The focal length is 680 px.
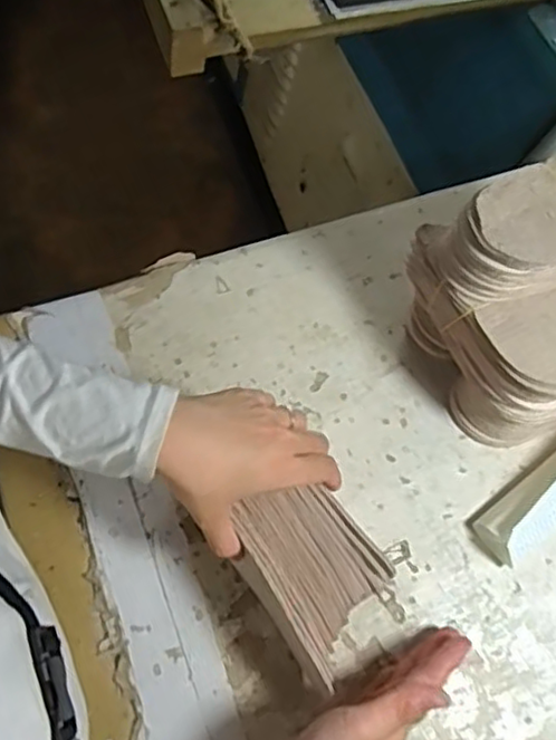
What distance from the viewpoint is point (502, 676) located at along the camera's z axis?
541mm

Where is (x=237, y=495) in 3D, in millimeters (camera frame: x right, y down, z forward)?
(-27, 73, 435)

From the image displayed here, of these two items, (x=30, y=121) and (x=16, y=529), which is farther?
(x=30, y=121)

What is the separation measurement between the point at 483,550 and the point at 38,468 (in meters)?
0.34

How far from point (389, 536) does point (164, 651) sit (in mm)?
183

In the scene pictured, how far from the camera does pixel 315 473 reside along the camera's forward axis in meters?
0.46

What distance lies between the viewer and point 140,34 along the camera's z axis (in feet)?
5.26

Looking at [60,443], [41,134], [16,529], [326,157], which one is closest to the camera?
[60,443]

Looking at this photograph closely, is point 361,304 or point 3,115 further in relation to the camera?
point 3,115

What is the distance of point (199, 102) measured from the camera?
159.1cm

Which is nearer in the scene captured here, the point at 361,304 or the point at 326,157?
the point at 361,304

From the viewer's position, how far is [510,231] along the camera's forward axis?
0.46 m

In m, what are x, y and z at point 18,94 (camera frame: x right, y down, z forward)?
(-0.639, -0.675, 1.541)

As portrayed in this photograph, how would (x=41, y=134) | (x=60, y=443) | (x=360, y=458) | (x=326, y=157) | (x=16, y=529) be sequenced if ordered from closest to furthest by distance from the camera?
(x=60, y=443) → (x=16, y=529) → (x=360, y=458) → (x=326, y=157) → (x=41, y=134)

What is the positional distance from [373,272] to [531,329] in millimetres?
171

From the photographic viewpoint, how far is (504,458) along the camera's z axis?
0.60 metres

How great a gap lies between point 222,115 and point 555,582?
1321 mm

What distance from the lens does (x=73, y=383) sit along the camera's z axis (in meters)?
0.40

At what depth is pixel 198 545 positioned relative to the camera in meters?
0.53

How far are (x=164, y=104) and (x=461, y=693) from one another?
1421mm

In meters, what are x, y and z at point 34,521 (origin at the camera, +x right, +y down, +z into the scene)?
(-0.183, 0.111, 0.522)

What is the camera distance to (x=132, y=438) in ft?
1.31

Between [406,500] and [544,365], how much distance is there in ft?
0.50
